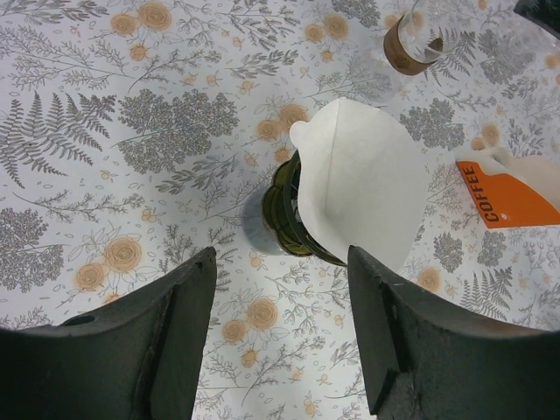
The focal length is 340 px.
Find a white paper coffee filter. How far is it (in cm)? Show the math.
Position in the image: (362, 192)
Edge pixels: (341, 260), (368, 106)
Apparent size = sqrt((368 - 341)**2 + (260 - 106)**2) = 156 px
True size ~ 10.4 cm
Depth = focal length * true size / apparent size = 340 * 10.4 / 156 = 22.7 cm
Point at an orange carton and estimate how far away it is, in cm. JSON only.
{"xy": [514, 192], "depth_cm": 48.1}
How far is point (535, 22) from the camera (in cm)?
30.2
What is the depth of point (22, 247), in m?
0.363
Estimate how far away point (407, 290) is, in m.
0.095
